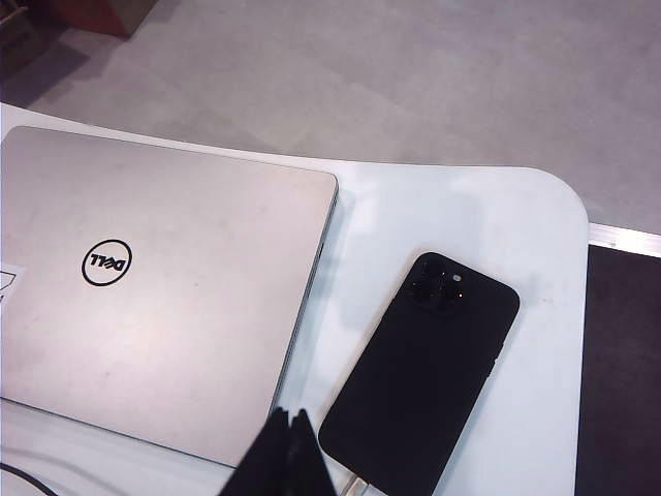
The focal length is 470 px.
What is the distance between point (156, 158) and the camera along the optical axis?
0.41 meters

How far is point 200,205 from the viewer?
0.39 meters

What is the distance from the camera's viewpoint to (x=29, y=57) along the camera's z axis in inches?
61.00

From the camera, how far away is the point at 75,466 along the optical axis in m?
0.33

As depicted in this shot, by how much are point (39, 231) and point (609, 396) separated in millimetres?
485

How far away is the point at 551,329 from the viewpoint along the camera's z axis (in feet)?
1.09

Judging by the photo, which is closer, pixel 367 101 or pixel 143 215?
pixel 143 215

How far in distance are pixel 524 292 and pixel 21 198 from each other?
424 mm

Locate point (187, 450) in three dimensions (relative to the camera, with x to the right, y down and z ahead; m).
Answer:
(-0.097, 0.132, 0.307)

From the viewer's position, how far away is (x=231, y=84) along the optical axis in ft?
4.69

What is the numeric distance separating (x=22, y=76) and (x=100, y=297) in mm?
1584

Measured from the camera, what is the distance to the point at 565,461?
0.973 feet

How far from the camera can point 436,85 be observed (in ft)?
4.39

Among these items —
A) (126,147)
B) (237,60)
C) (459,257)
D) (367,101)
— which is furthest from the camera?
(237,60)

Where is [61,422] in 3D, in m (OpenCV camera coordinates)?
(-0.200, 0.128, 0.342)

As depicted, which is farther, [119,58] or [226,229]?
[119,58]

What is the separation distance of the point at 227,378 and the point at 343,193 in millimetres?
177

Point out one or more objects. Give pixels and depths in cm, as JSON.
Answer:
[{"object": "phone", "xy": [423, 366], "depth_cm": 32.3}, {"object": "laptop", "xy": [156, 280], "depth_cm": 36.2}]
